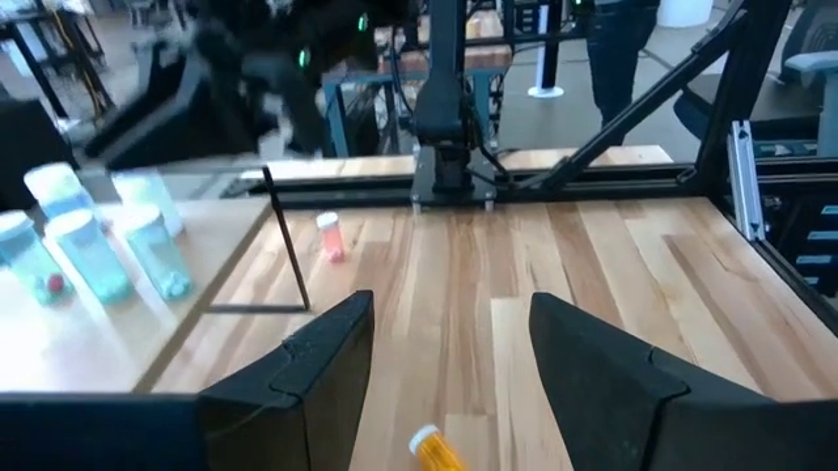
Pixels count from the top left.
> Need to know how long the medicine bottle at (x=73, y=229) is before moving on.
[A] 35.4 centimetres
[B] 6.8 centimetres
[C] 20.4 centimetres
[D] 11.7 centimetres
B
> What is the distance between the white cap at (x=428, y=429) and the medicine bottle at (x=73, y=229), measured point to point?
[A] 27.8 centimetres
[B] 13.3 centimetres
[C] 57.8 centimetres
[D] 120.4 centimetres
A
> Give me the range from the camera to the pink bottle at (x=327, y=220).
[A] 211.9 centimetres
[B] 106.0 centimetres
[C] 53.0 centimetres
C
